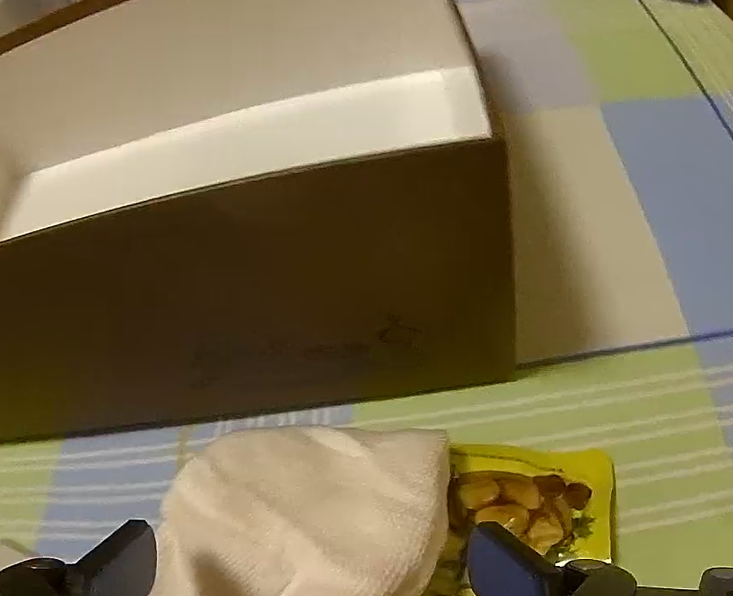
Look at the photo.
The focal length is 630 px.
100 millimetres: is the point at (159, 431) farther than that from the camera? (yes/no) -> Yes.
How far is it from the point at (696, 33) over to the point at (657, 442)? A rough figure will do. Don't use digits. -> Three hundred thirty-eight millimetres.
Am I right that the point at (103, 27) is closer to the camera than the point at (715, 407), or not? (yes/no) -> No.
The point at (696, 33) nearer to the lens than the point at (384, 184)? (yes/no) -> No.
